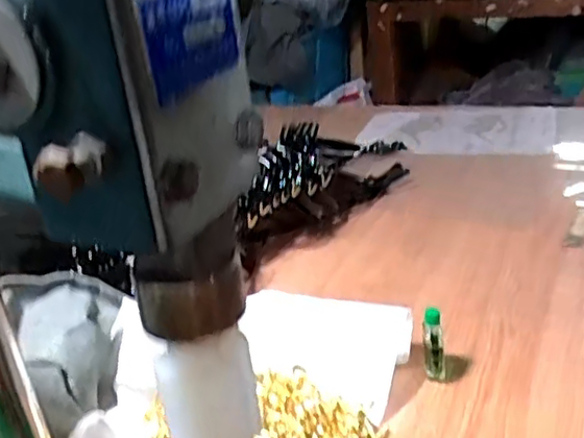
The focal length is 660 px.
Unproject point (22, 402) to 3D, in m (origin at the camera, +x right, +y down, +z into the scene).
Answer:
(-0.106, 0.072, 0.259)

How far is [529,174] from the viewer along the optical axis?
2.790 feet

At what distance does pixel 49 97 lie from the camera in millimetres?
143

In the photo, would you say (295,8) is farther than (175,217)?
Yes

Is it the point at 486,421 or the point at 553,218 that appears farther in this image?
the point at 553,218

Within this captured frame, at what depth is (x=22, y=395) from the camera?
0.26 metres

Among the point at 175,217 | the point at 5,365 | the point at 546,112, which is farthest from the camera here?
the point at 546,112

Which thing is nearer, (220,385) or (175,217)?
(175,217)

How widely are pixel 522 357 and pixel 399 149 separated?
479 millimetres

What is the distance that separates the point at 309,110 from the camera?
1.26 metres

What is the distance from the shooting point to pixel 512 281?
591 mm

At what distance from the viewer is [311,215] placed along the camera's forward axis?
702 millimetres

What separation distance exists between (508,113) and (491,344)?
624 mm

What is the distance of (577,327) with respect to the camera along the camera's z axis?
513mm

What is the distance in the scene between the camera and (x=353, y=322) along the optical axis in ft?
1.66

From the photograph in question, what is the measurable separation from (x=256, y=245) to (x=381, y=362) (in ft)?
0.73

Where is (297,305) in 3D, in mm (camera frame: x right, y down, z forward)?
(5, 68, 519)

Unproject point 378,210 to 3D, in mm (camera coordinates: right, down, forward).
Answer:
(104, -11, 791)

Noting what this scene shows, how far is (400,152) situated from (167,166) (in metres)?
0.79

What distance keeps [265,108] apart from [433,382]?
830 millimetres

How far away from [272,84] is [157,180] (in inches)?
98.29

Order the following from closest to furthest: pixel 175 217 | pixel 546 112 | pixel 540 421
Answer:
pixel 175 217 < pixel 540 421 < pixel 546 112

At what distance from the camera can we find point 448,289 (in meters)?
0.61
